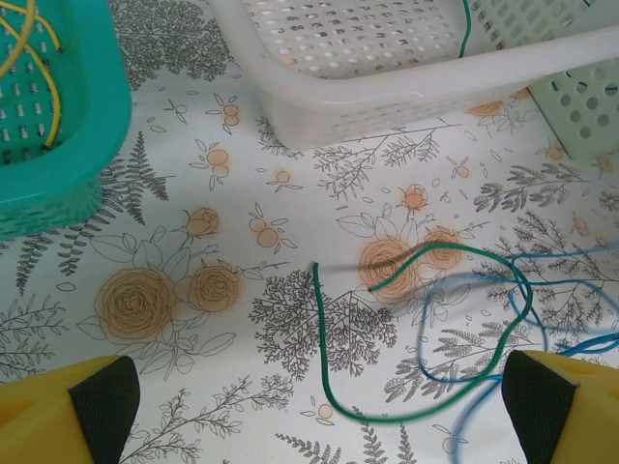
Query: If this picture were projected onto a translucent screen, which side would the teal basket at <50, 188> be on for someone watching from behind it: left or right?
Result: right
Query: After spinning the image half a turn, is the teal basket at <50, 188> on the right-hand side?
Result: yes
